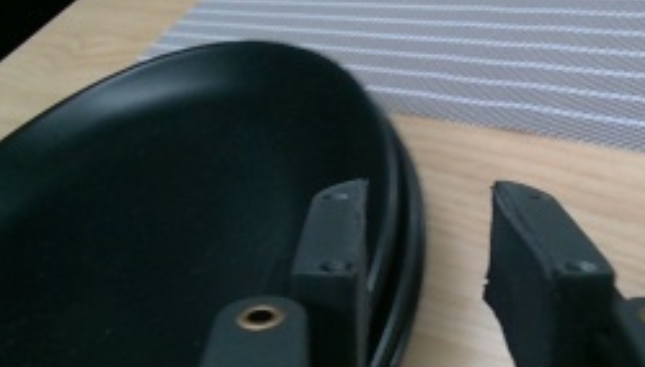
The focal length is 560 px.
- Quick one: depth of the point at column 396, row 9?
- 303 millimeters
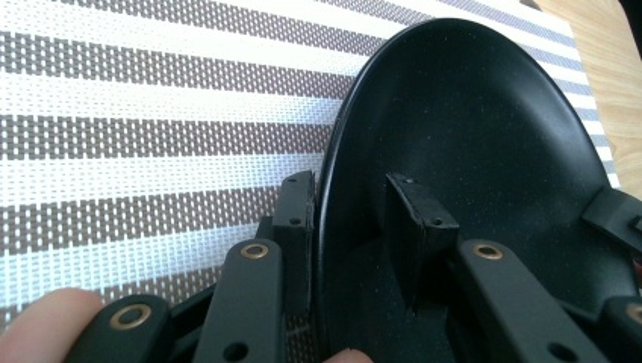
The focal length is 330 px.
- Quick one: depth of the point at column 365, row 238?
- 102 millimeters
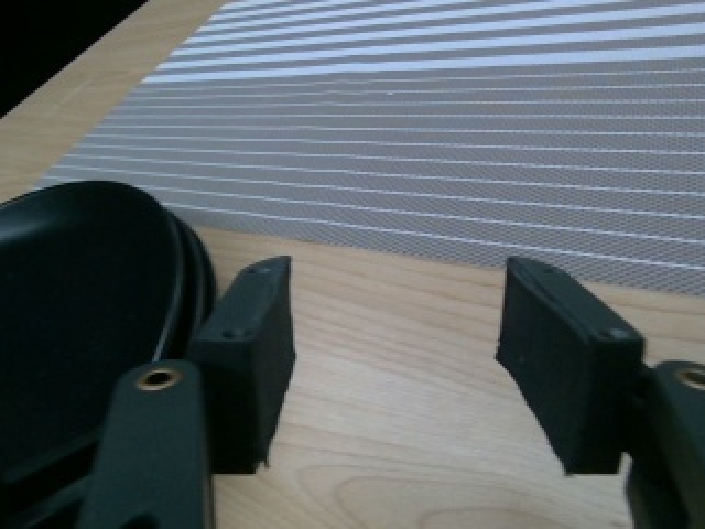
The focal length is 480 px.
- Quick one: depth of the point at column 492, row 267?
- 198 millimeters
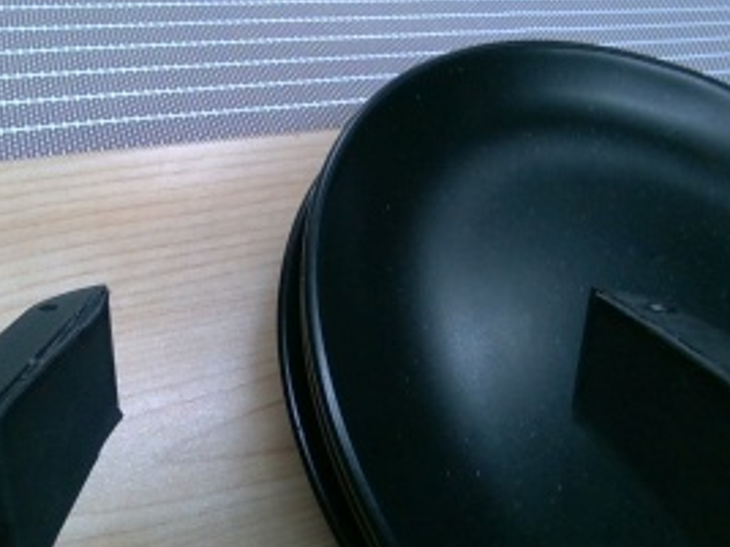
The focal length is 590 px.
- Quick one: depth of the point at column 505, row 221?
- 182 millimeters
